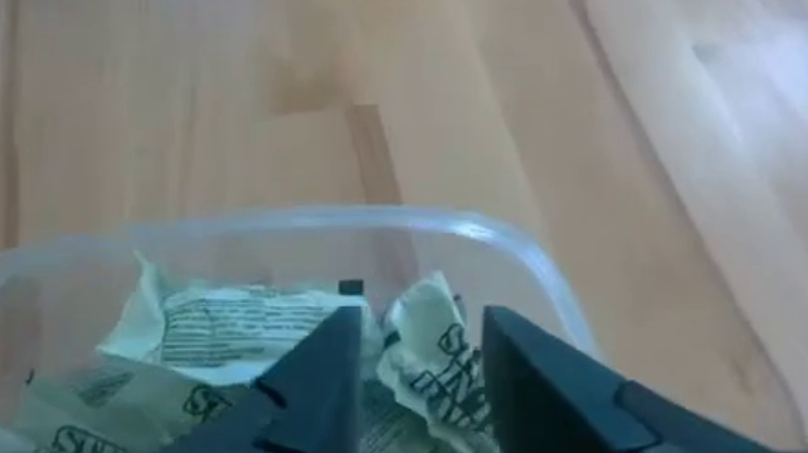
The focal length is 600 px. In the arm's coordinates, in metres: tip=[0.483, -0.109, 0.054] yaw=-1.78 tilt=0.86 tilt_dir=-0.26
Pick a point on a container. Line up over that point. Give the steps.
Container: pixel (17, 321)
Going straight down, the gripper lands at: (427, 361)
Offset right in the picture ≈ -0.107 m
Offset up in the picture ≈ 0.021 m
Picture right, in the arm's axes = (cos(yaw), sin(yaw)) = (cos(-1.78), sin(-1.78)) = (-0.208, -0.978)
Picture up, in the arm's axes = (-sin(yaw), cos(yaw)) = (0.978, -0.208)
Move = offset right × picture right + offset up × picture up = -0.107 × (-0.208, -0.978) + 0.021 × (0.978, -0.208) = (0.043, 0.100) m
Target = tip + move = (0.483, -0.109) + (0.043, 0.100) = (0.526, -0.009) m
Distance to move = √(0.043² + 0.100²) = 0.109 m
Already lined up (within 0.02 m)? 0.109 ≥ 0.02, so no
